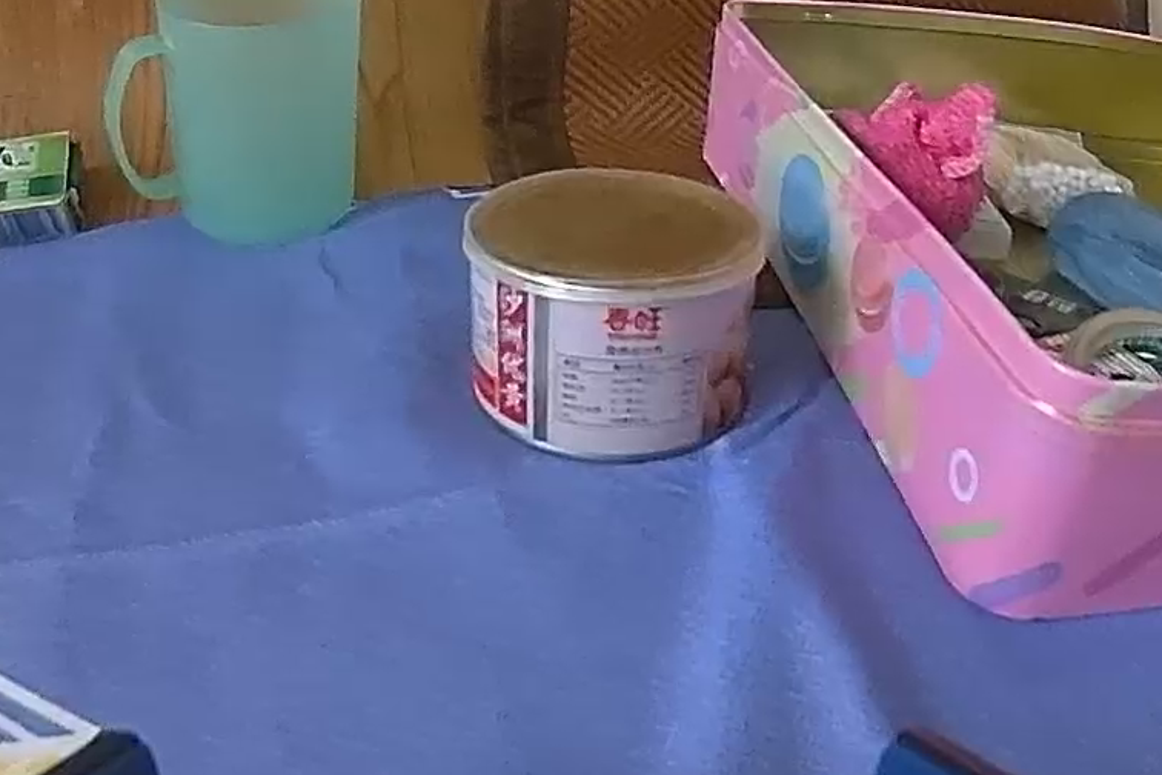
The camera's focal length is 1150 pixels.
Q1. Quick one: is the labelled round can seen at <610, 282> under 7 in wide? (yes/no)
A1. Yes

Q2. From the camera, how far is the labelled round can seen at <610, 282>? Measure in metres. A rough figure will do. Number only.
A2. 0.28

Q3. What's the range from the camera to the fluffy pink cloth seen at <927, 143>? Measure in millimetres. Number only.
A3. 347

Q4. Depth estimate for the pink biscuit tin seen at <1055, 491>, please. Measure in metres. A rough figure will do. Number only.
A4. 0.24

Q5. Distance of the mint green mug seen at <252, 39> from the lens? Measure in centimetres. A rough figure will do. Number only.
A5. 38

